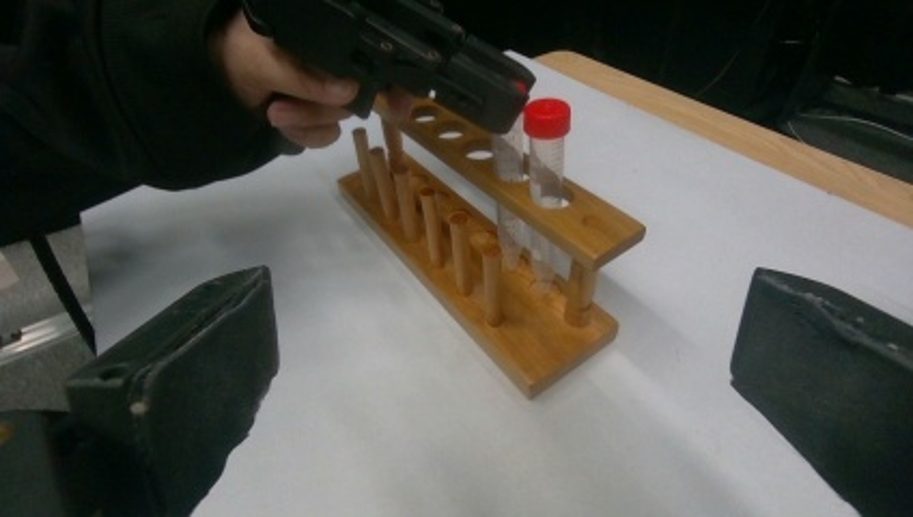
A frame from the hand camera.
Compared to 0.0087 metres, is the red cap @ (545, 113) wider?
yep
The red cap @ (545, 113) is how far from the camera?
0.207 metres
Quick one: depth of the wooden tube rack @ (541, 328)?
0.265 metres
